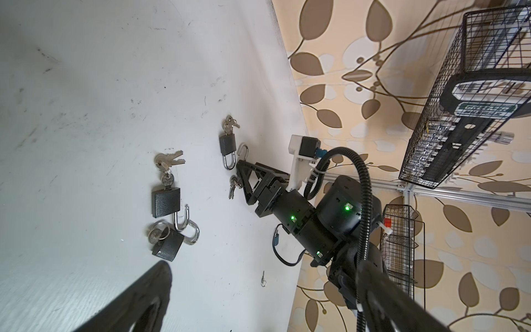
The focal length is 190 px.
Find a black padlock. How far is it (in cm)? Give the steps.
Pixel: (166, 247)
Opposite edges: (159, 240), (178, 249)
Size in pixels = √((178 − 159)² + (249 − 240)²) = 21 px
Physical size ≈ 2.7 cm
Depth = focal length × physical size / size in pixels = 190 × 2.7 / 21 = 24.4 cm
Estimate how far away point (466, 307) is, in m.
0.659
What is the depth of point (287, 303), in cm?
72.5
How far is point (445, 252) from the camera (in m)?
0.745
